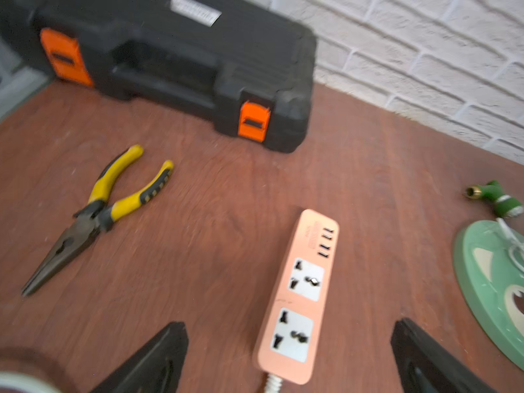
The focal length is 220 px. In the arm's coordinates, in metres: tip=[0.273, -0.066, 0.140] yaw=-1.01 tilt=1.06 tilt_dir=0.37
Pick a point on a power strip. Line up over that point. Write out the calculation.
Power strip: pixel (284, 355)
Spot straight below the gripper: (245, 337)
Gap right in the picture ≈ 0.030 m
Gap up in the picture ≈ -0.013 m
Picture right, in the arm's axes = (cos(yaw), sin(yaw)) = (cos(-1.01), sin(-1.01)) = (0.532, -0.847)
Picture up, in the arm's axes = (-sin(yaw), cos(yaw)) = (0.847, 0.532)
Move = gap right × picture right + gap up × picture up = 0.030 × (0.532, -0.847) + (-0.013) × (0.847, 0.532) = (0.005, -0.032) m
New position = tip + move = (0.273, -0.066) + (0.005, -0.032) = (0.278, -0.098) m
Length of the move = √(0.005² + (-0.032)²) = 0.032 m
Lined up before moving (within 0.02 m)? 0.032 ≥ 0.02, so no
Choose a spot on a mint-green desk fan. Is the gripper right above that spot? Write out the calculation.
Mint-green desk fan: pixel (515, 274)
Spot straight below the gripper: (245, 337)
Gap right in the picture ≈ 0.371 m
Gap up in the picture ≈ 0.073 m
Picture right, in the arm's axes = (cos(yaw), sin(yaw)) = (cos(-1.01), sin(-1.01)) = (0.532, -0.847)
Picture up, in the arm's axes = (-sin(yaw), cos(yaw)) = (0.847, 0.532)
Move = gap right × picture right + gap up × picture up = 0.371 × (0.532, -0.847) + 0.073 × (0.847, 0.532) = (0.259, -0.275) m
New position = tip + move = (0.273, -0.066) + (0.259, -0.275) = (0.532, -0.341) m
Length of the move = √(0.259² + (-0.275)²) = 0.378 m
Lined up (within 0.02 m)? 0.378 ≥ 0.02, so no
